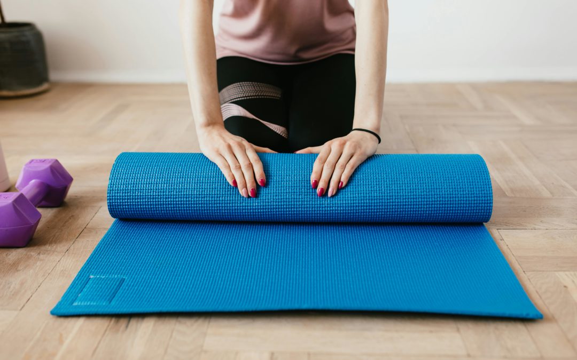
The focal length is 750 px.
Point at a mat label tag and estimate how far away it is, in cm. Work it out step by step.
Pixel: (99, 290)
Edge pixels: (72, 303), (125, 278)
Span in the image = sqrt((125 - 72)^2 + (303 - 278)^2) = 59 px
Physical span: about 8.2 cm
Distance = focal length * physical span / span in the image = 750 * 8.2 / 59 = 104.2 cm
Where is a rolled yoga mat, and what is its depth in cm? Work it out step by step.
Pixel: (297, 239)
Edge pixels: (100, 242), (491, 239)
Span in the image = sqrt((491 - 100)^2 + (242 - 239)^2) = 391 px
Physical span: about 59.8 cm
Distance = focal length * physical span / span in the image = 750 * 59.8 / 391 = 114.7 cm
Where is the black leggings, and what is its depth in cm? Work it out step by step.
Pixel: (288, 101)
Edge pixels: (220, 100), (353, 102)
Span in the image = sqrt((353 - 220)^2 + (102 - 100)^2) = 133 px
Physical span: about 25.1 cm
Distance = focal length * physical span / span in the image = 750 * 25.1 / 133 = 141.5 cm
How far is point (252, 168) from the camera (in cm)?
117.5
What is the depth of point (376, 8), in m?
1.285
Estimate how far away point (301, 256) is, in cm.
111.4
